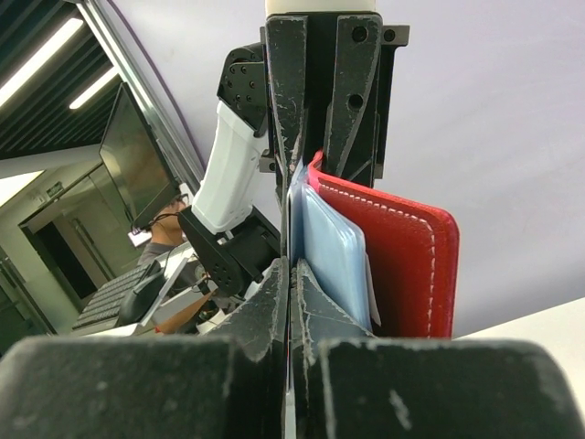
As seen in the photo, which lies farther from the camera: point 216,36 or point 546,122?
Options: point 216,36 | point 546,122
point 216,36
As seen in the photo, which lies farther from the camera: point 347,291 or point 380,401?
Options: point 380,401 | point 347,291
point 347,291
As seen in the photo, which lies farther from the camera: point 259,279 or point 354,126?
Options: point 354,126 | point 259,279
point 259,279
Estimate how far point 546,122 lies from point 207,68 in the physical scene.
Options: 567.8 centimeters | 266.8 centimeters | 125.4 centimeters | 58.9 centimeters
58.9 centimeters
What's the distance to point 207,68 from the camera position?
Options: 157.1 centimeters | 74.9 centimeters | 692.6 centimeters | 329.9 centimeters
74.9 centimeters
